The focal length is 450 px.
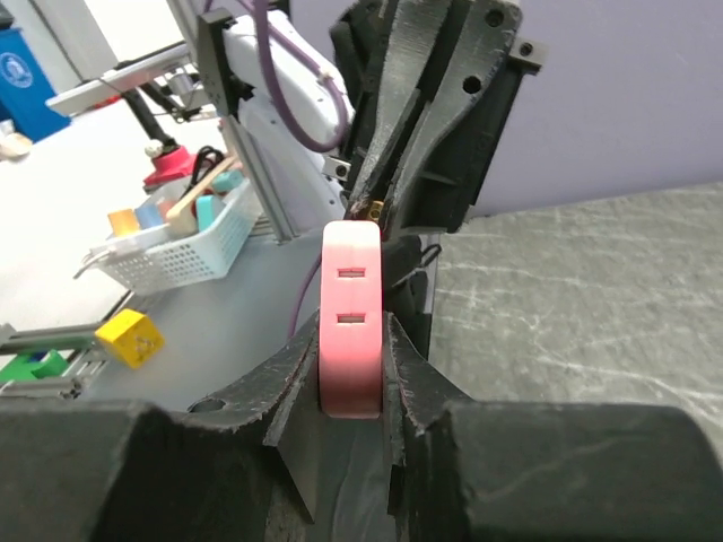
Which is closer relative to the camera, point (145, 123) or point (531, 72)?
point (531, 72)

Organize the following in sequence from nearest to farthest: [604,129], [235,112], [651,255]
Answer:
[235,112] < [651,255] < [604,129]

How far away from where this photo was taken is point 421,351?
20.30 inches

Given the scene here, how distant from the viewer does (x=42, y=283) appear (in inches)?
40.74

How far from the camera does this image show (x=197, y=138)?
4.318ft

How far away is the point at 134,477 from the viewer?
40 mm

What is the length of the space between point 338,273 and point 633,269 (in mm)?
520

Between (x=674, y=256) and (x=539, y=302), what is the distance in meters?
0.172

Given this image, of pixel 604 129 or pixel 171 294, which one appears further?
pixel 171 294

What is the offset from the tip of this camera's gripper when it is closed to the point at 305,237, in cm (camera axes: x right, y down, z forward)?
(-11.5, -7.7, 68.4)

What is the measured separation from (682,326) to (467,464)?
52.0 centimetres

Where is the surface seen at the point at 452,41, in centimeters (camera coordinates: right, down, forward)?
(3.5, -9.6, 18.6)

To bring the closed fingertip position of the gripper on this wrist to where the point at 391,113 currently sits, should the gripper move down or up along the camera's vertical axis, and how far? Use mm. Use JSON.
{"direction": "up", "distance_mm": 77}

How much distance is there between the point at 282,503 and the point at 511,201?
73.8 cm

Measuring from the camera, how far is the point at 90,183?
1.601 metres

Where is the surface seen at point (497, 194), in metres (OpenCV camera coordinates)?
(0.217, -0.126, 0.754)

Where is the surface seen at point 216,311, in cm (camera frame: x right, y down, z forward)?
(-24.6, 6.8, 71.3)

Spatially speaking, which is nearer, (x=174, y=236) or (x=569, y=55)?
(x=569, y=55)

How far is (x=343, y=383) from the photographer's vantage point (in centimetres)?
12.1

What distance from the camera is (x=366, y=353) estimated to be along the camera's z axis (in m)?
0.121

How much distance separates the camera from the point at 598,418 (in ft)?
0.110

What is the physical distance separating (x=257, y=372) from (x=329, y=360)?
1.12 inches

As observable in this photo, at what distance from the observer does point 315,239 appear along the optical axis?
32.05 inches

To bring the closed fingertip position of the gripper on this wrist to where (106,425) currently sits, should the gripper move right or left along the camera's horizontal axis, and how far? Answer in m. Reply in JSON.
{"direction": "left", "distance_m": 0.016}

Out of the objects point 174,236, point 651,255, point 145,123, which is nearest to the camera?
point 651,255

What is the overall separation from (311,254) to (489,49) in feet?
2.017

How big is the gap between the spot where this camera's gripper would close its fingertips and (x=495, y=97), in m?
0.129
